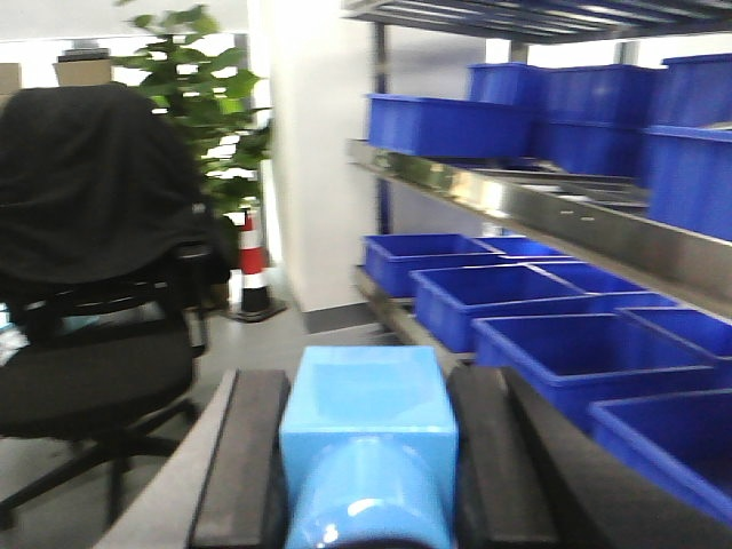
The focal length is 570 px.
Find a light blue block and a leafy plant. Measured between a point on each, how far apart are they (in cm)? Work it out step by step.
Light blue block: at (370, 428), depth ≈ 9.2 cm
Leafy plant: at (201, 90), depth ≈ 243.8 cm
Offset in the image plane ≈ 100.9 cm
Depth offset = 243.8 - 9.2 = 234.6 cm
Distance = √(offset in the image plane² + depth offset²) = √(100.9² + 234.6²) = 255.4 cm
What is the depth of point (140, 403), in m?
1.28
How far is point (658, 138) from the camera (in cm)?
90.9
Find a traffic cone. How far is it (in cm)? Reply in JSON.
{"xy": [257, 305], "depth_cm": 261.8}
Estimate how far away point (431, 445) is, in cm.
9.2
